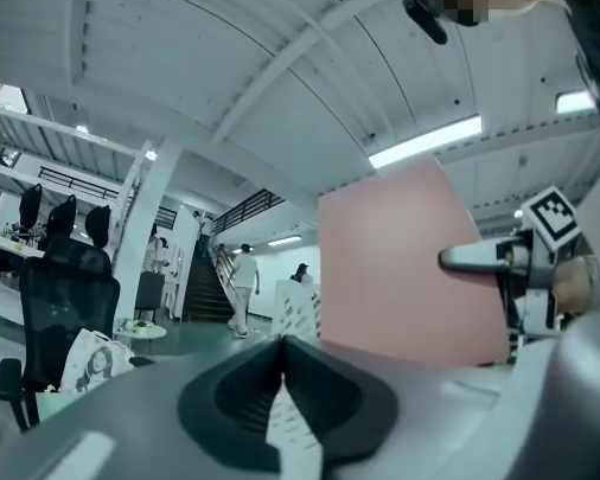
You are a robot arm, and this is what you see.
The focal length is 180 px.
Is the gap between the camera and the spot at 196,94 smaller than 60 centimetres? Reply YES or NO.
NO
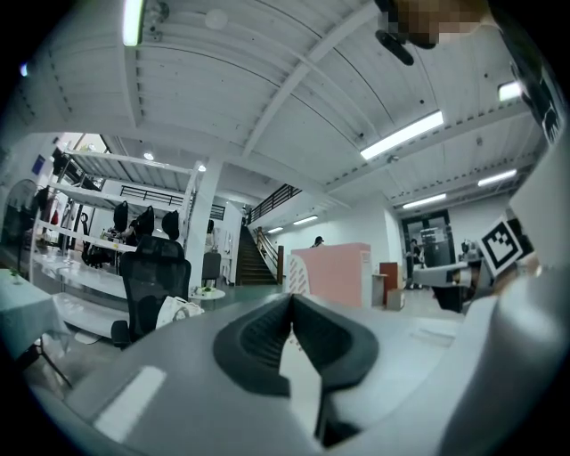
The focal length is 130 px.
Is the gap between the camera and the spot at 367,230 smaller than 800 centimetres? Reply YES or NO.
YES
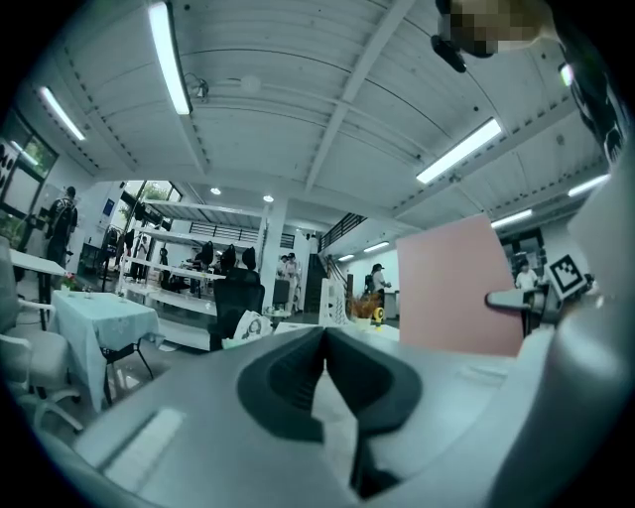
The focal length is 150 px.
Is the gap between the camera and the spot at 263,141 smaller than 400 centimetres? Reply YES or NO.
YES
